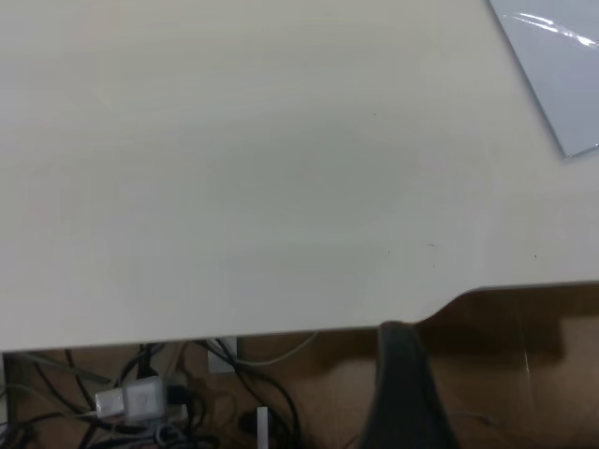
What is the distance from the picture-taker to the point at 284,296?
449 mm

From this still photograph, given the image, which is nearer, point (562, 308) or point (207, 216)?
point (207, 216)

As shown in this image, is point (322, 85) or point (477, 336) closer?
point (322, 85)

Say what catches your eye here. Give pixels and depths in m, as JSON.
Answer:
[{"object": "bag", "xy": [562, 75], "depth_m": 0.488}, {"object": "plug", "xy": [140, 397], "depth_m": 1.160}]

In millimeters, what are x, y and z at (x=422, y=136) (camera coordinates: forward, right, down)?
(479, 97, -80)

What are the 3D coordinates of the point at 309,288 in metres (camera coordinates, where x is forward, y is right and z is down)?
(0.450, 0.003, 0.045)

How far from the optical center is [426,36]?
500 mm

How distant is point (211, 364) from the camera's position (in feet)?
4.125

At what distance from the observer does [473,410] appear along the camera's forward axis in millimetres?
1227

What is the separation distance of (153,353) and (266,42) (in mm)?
925

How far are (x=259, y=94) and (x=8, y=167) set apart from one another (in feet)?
0.711

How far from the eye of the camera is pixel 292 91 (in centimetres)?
49.2

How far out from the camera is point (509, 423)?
1.220 metres

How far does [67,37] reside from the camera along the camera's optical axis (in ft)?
1.669

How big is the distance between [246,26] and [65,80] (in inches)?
6.44

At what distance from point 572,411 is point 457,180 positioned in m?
0.969

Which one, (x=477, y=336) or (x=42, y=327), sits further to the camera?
(x=477, y=336)

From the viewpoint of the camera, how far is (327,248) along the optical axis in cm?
45.8
